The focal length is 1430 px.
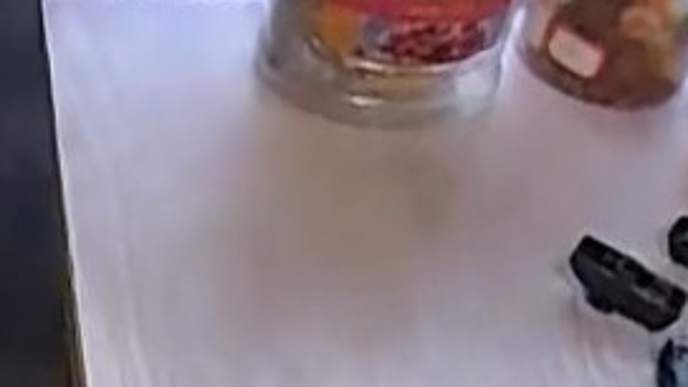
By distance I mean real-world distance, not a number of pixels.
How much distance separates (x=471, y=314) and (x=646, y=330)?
0.067m

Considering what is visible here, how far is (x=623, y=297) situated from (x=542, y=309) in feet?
0.104

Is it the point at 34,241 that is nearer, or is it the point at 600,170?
the point at 600,170

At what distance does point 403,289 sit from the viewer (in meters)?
0.600

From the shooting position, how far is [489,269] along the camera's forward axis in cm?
61.5

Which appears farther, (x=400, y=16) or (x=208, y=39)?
(x=208, y=39)

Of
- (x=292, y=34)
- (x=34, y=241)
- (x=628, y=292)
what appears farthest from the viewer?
(x=34, y=241)

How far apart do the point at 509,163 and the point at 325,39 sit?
9.9 cm

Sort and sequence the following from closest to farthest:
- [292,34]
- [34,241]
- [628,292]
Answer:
[628,292]
[292,34]
[34,241]

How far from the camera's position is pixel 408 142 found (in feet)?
2.152

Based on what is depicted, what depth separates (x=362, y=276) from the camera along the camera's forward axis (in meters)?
0.598

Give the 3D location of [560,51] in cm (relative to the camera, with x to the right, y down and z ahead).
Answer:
(10.5, -7.0, 71.8)

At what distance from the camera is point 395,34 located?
0.634 meters

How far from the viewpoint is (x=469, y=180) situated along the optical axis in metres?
0.642

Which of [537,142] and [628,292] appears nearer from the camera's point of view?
[628,292]

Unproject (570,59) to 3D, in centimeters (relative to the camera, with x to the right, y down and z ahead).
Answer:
(11.0, -6.6, 71.6)

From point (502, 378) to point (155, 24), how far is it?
0.261 metres

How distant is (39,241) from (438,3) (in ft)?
1.359

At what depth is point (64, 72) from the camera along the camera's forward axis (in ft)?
2.117

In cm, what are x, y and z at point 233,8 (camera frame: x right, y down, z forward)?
(-5.4, -9.2, 71.0)

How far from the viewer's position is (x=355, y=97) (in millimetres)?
668

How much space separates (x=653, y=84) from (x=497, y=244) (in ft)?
0.481

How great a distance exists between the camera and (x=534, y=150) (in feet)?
2.168
